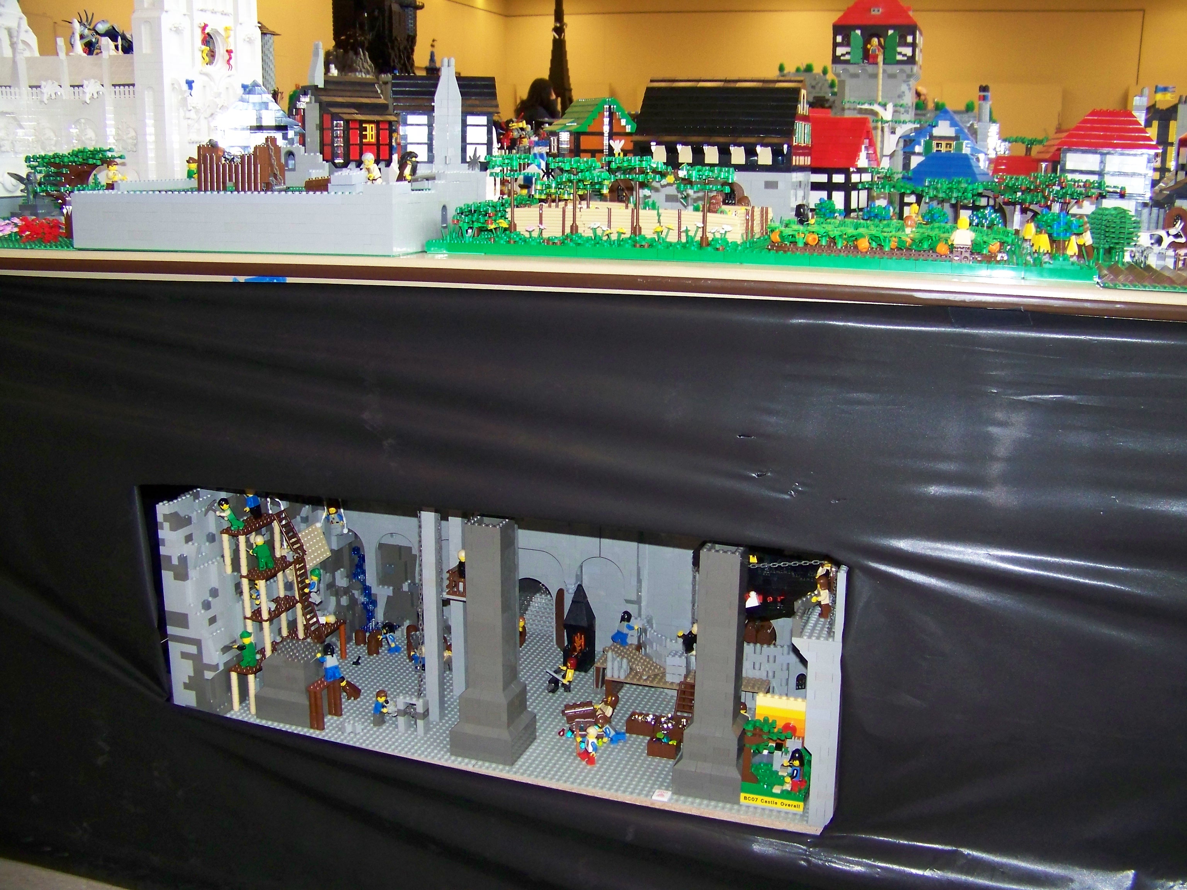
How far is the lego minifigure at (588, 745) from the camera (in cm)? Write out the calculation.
Edges: (591, 725), (591, 766)
True size ≈ 4.4 cm
Size in the image = 766 - 725 = 41 px
Focal length ≈ 1230 px
Distance = focal length * true size / size in the image = 1230 * 4.4 / 41 = 132.0 cm
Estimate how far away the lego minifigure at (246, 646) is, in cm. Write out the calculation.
Edges: (243, 629), (249, 668)
True size ≈ 4.5 cm
Size in the image = sqrt((249 - 243)^2 + (668 - 629)^2) = 39 px
Distance = focal length * true size / size in the image = 1230 * 4.5 / 39 = 141.9 cm
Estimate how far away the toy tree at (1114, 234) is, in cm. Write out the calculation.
Edges: (1114, 206), (1114, 262)
True size ≈ 5.0 cm
Size in the image = 262 - 206 = 56 px
Distance = focal length * true size / size in the image = 1230 * 5.0 / 56 = 109.8 cm
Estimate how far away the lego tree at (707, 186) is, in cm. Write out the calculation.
Edges: (732, 167), (701, 246)
True size ≈ 7.8 cm
Size in the image = sqrt((732 - 701)^2 + (246 - 167)^2) = 85 px
Distance = focal length * true size / size in the image = 1230 * 7.8 / 85 = 112.9 cm
